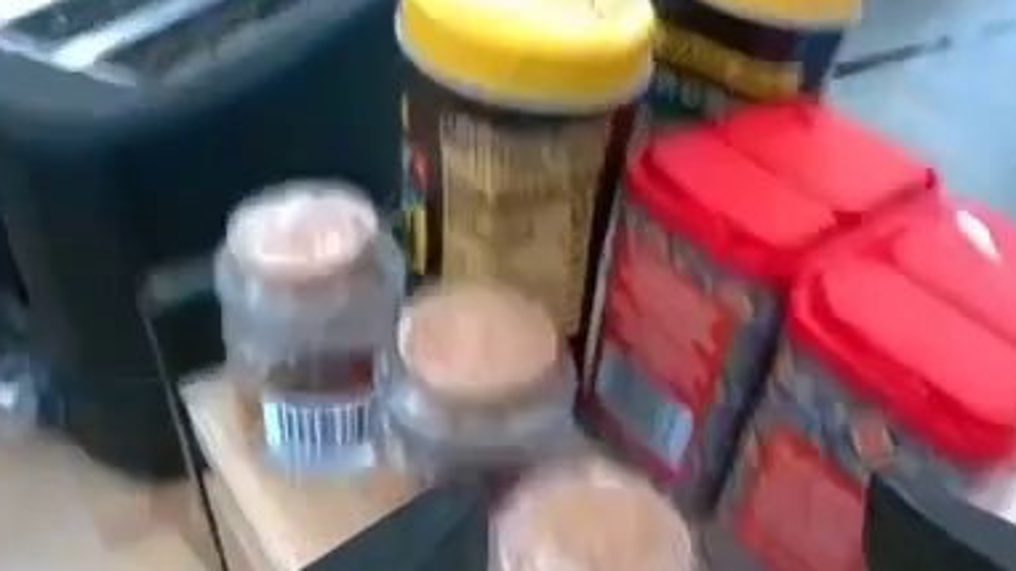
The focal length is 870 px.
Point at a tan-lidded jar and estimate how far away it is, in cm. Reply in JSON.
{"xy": [305, 265], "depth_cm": 16.8}
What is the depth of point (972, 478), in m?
0.137
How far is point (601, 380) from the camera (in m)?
0.210
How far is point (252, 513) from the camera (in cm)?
19.6
